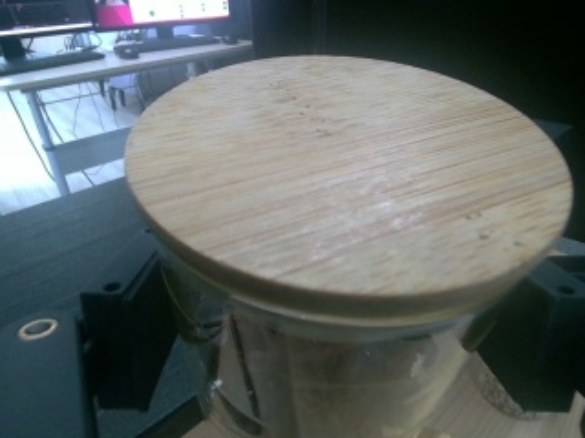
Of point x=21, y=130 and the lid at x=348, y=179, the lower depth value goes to the lid at x=348, y=179.
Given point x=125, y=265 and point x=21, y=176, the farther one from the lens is point x=21, y=176.
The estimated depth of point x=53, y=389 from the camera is 52 millimetres.
